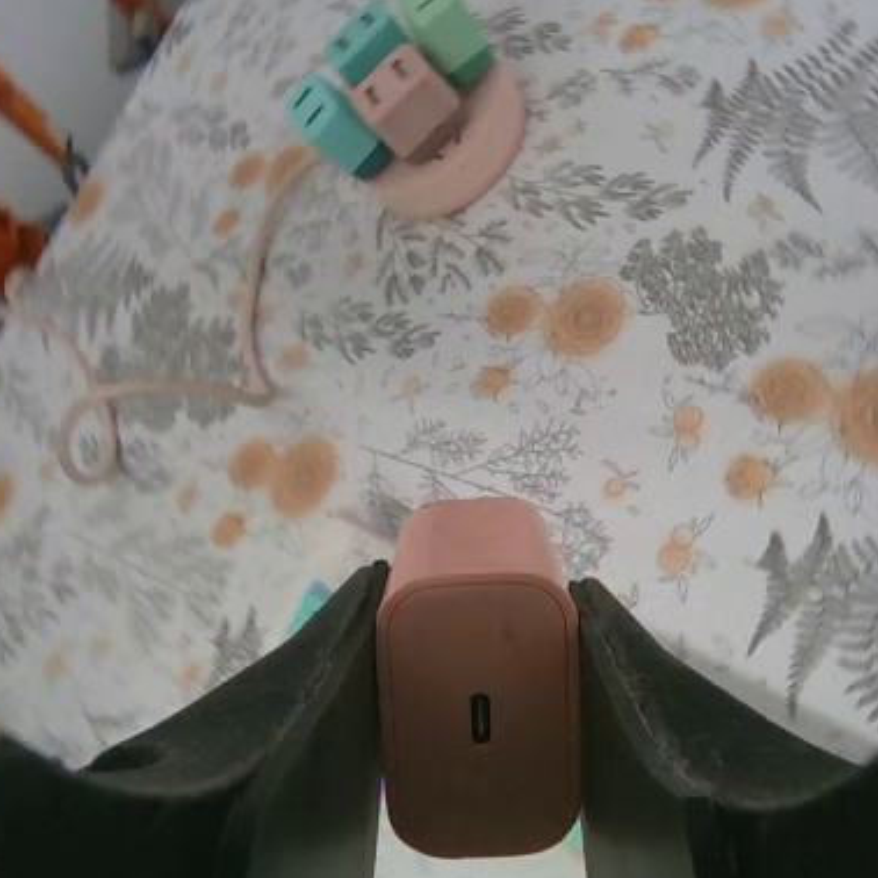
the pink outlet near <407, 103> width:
2.0in.
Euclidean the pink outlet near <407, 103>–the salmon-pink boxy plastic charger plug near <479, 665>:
15.1in.
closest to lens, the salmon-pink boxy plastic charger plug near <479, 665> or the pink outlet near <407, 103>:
The salmon-pink boxy plastic charger plug.
